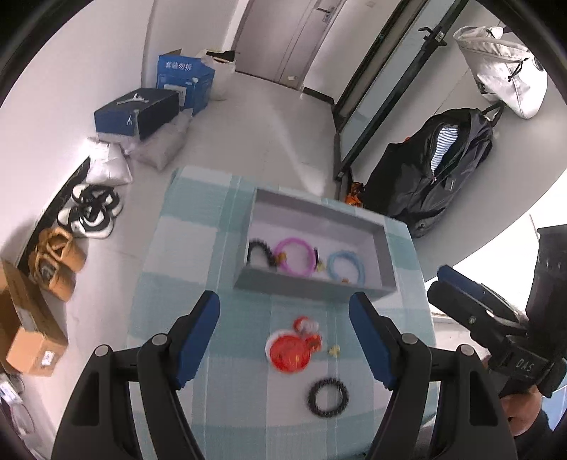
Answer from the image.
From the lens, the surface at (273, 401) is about 178 millimetres away.
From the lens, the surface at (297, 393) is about 190 millimetres away.
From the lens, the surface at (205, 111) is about 1129 millimetres away.
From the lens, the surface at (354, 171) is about 1064 millimetres away.
